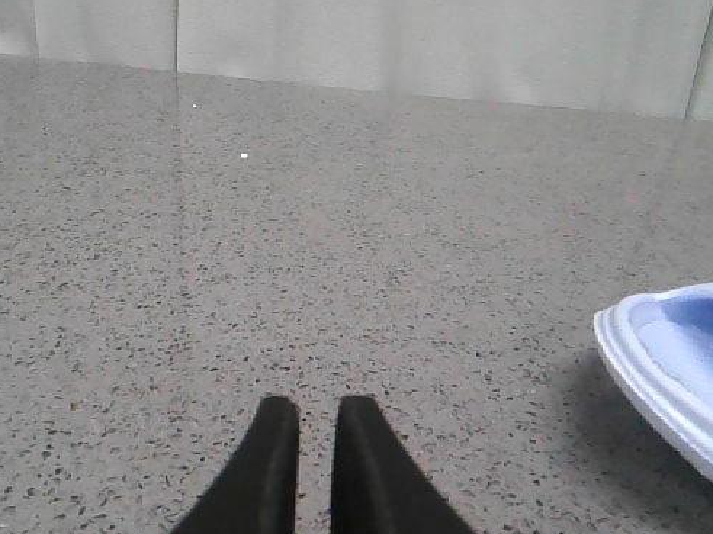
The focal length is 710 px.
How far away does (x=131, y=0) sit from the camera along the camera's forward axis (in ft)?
1.923

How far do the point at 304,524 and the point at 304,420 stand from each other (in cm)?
4.2

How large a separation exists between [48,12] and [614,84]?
0.486m

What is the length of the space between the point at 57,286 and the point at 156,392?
0.271 ft

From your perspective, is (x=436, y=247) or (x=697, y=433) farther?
(x=436, y=247)

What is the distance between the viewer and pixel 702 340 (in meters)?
0.259

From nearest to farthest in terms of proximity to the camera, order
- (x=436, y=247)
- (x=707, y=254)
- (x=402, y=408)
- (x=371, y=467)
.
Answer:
(x=371, y=467), (x=402, y=408), (x=436, y=247), (x=707, y=254)

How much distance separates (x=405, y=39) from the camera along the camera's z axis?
23.89 inches

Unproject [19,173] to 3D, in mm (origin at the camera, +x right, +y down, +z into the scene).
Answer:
(-186, -52, 388)

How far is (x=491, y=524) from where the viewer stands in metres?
0.206

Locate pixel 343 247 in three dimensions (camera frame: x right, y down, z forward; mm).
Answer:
(-6, -10, 350)

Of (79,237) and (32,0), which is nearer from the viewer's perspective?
(79,237)

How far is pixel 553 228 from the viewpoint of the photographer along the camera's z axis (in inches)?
15.64

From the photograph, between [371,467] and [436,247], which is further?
[436,247]

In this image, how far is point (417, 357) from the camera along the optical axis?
10.80 inches

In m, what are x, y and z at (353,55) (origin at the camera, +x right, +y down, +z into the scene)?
(-0.003, -0.182, 0.612)

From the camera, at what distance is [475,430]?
0.792 feet

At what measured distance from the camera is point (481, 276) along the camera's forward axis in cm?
33.8

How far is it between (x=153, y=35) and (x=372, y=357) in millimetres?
441

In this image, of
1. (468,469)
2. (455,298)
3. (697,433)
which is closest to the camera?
(697,433)

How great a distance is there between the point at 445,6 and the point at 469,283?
34.7 cm

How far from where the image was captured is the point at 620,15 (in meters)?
0.600

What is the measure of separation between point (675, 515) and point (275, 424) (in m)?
0.166
